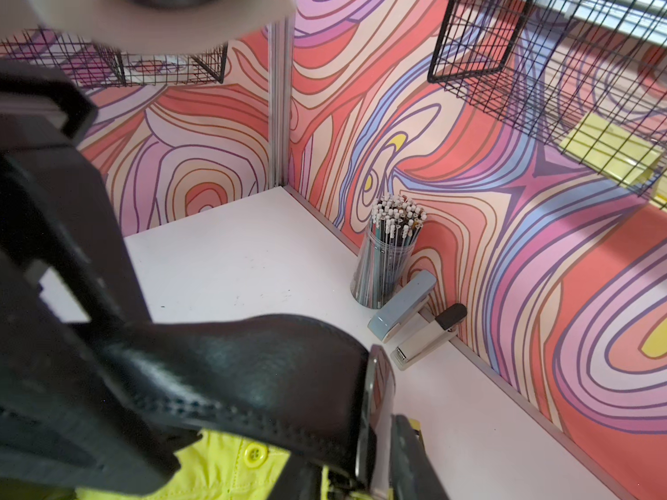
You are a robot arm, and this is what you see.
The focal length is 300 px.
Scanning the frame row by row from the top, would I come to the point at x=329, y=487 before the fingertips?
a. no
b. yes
a
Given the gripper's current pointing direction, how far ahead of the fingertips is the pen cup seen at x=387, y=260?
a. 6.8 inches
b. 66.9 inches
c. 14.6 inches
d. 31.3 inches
c
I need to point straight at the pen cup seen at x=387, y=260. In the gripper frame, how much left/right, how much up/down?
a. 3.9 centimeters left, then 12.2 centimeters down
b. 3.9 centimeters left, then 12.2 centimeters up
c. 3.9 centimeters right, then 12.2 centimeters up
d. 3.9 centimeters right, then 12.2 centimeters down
d
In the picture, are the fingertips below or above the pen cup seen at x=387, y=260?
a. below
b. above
a
